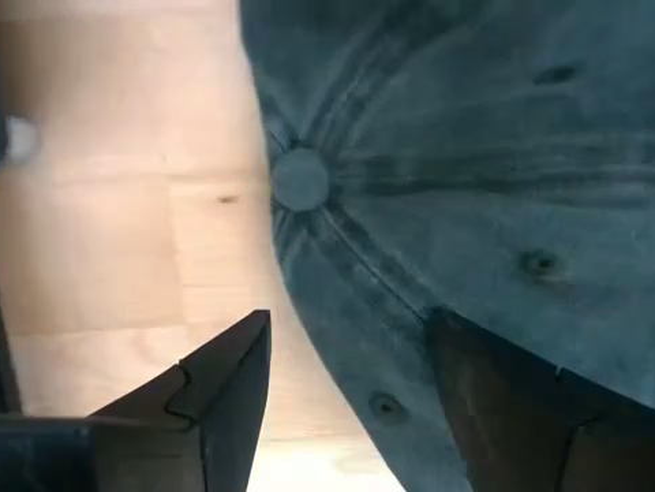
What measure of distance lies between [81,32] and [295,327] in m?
0.12

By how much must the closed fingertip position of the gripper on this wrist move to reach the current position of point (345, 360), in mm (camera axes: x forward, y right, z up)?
(27, 3, -15)

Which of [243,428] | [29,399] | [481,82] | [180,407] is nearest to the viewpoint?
[180,407]

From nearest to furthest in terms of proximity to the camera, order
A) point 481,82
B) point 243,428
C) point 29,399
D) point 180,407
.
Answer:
1. point 180,407
2. point 243,428
3. point 481,82
4. point 29,399

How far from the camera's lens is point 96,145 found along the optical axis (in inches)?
5.24

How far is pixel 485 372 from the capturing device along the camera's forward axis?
0.244 ft

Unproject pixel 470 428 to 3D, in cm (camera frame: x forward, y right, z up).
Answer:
(8.1, 2.6, -3.3)

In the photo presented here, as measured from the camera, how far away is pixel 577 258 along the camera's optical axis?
125 millimetres

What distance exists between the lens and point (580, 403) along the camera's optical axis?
0.203ft

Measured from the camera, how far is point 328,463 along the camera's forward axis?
0.553ft

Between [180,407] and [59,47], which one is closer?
[180,407]

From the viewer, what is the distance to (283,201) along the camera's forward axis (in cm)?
12.8

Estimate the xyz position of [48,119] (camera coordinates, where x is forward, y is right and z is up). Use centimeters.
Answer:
(12.9, -8.6, 3.9)

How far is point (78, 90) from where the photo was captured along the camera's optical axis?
129mm

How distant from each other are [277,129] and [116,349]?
93 mm

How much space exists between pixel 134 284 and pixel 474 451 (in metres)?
0.11

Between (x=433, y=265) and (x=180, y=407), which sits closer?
(x=180, y=407)

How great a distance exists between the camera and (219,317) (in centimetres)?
15.0

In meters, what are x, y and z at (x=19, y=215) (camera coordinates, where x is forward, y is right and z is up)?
(0.133, -0.098, 0.010)

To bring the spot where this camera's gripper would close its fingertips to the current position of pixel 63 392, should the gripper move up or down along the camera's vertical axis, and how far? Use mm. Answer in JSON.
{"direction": "down", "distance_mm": 31}

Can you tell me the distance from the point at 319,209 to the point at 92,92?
7.9cm

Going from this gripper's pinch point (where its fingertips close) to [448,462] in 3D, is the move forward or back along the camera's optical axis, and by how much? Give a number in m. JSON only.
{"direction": "forward", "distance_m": 0.025}

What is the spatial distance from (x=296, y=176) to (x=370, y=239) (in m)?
0.03

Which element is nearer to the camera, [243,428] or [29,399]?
[243,428]

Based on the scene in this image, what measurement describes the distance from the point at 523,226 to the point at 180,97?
0.11 metres

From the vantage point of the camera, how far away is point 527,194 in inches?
4.91

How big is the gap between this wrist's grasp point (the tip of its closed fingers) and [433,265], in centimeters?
3.5
